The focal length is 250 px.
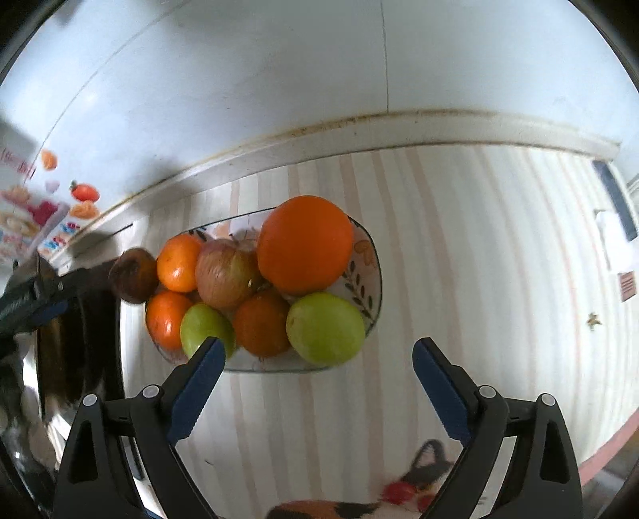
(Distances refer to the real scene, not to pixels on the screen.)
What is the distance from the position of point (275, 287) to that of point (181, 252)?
11.3 cm

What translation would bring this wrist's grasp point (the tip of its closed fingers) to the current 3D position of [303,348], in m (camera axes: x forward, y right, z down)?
(0.038, -0.011, 0.017)

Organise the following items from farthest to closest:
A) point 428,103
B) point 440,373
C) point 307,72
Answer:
1. point 428,103
2. point 307,72
3. point 440,373

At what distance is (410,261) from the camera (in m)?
0.229

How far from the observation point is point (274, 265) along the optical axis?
17.8 cm

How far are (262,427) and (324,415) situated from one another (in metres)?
0.069

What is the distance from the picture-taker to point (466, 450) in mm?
44

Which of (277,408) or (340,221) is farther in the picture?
(277,408)

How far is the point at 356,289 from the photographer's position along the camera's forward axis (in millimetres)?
220

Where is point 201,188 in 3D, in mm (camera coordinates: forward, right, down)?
(303, -161, -116)

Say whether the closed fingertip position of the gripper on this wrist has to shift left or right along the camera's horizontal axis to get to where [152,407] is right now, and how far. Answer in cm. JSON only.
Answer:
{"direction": "left", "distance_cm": 5.4}

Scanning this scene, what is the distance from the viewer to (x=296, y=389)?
0.731 feet

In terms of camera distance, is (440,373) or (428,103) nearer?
(440,373)

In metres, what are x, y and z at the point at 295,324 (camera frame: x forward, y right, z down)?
(0.167, -0.015, 0.036)

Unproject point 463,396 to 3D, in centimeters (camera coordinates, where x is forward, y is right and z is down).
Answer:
(6.5, 4.9, 4.2)

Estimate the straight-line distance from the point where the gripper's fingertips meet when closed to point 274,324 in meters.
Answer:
0.066

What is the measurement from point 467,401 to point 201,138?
31.6 centimetres

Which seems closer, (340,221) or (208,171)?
(340,221)

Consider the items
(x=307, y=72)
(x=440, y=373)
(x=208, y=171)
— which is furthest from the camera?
(x=208, y=171)

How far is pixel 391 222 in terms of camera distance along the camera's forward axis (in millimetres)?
243

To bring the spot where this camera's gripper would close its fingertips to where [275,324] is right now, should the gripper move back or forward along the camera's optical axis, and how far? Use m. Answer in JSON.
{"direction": "forward", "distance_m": 0.057}

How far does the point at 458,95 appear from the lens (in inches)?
7.33

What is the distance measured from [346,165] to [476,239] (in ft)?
0.554

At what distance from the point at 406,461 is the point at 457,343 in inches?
5.14

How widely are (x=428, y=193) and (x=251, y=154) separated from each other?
0.677ft

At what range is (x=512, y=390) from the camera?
0.562ft

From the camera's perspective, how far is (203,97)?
0.176m
